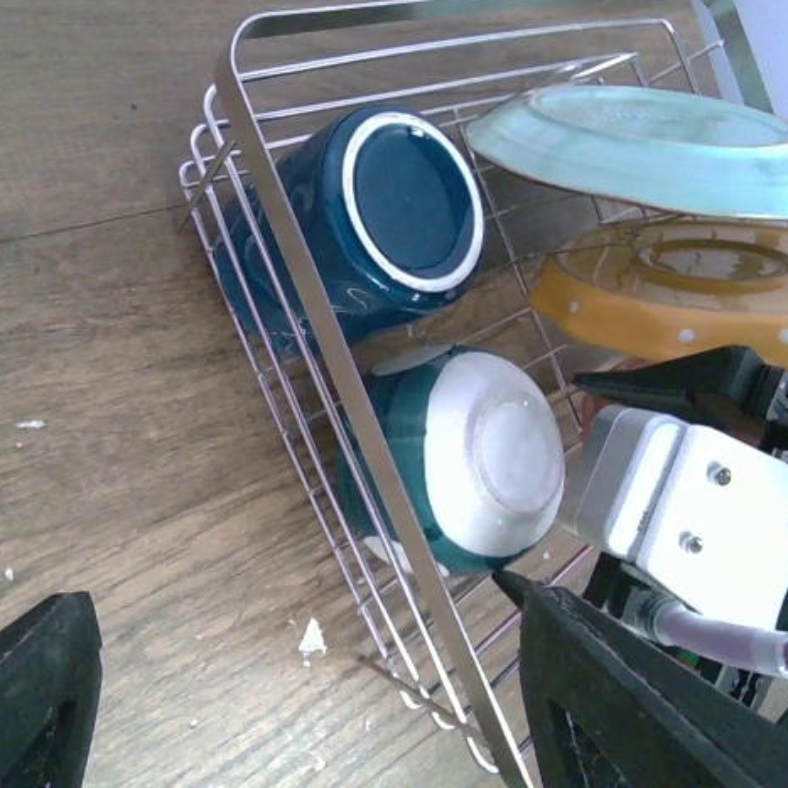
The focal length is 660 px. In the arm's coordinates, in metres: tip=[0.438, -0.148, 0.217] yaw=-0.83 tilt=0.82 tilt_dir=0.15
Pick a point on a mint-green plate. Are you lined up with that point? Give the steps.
Mint-green plate: at (653, 147)
Where the gripper would land if lowered vertically: (51, 570)
Offset right in the picture ≈ 0.227 m
Offset up in the picture ≈ 0.188 m
Picture right, in the arm's axes = (cos(yaw), sin(yaw)) = (cos(-0.83), sin(-0.83)) = (0.675, -0.738)
Picture up, in the arm's axes = (-sin(yaw), cos(yaw)) = (0.738, 0.675)
Move = offset right × picture right + offset up × picture up = 0.227 × (0.675, -0.738) + 0.188 × (0.738, 0.675) = (0.292, -0.041) m
Target = tip + move = (0.438, -0.148) + (0.292, -0.041) = (0.730, -0.189) m
Distance to move = √(0.292² + (-0.041)²) = 0.295 m
Lined up (within 0.02 m)? 0.295 ≥ 0.02, so no
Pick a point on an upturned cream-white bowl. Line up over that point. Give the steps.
Upturned cream-white bowl: at (476, 459)
Where the gripper would land if lowered vertically: (51, 570)
Offset right in the picture ≈ 0.145 m
Offset up in the picture ≈ 0.043 m
Picture right, in the arm's axes = (cos(yaw), sin(yaw)) = (cos(-0.83), sin(-0.83)) = (0.675, -0.738)
Picture up, in the arm's axes = (-sin(yaw), cos(yaw)) = (0.738, 0.675)
Move = offset right × picture right + offset up × picture up = 0.145 × (0.675, -0.738) + 0.043 × (0.738, 0.675) = (0.130, -0.078) m
Target = tip + move = (0.438, -0.148) + (0.130, -0.078) = (0.568, -0.226) m
Distance to move = √(0.130² + (-0.078)²) = 0.152 m
Lined up before moving (within 0.02 m)? 0.152 ≥ 0.02, so no
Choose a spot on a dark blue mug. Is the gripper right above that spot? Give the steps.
Dark blue mug: at (375, 223)
Where the gripper would land if lowered vertically: (51, 570)
Offset right in the picture ≈ 0.082 m
Offset up in the picture ≈ 0.122 m
Picture right, in the arm's axes = (cos(yaw), sin(yaw)) = (cos(-0.83), sin(-0.83)) = (0.675, -0.738)
Picture up, in the arm's axes = (-sin(yaw), cos(yaw)) = (0.738, 0.675)
Move = offset right × picture right + offset up × picture up = 0.082 × (0.675, -0.738) + 0.122 × (0.738, 0.675) = (0.145, 0.022) m
Target = tip + move = (0.438, -0.148) + (0.145, 0.022) = (0.583, -0.126) m
Distance to move = √(0.145² + 0.022²) = 0.147 m
Lined up (within 0.02 m)? 0.147 ≥ 0.02, so no
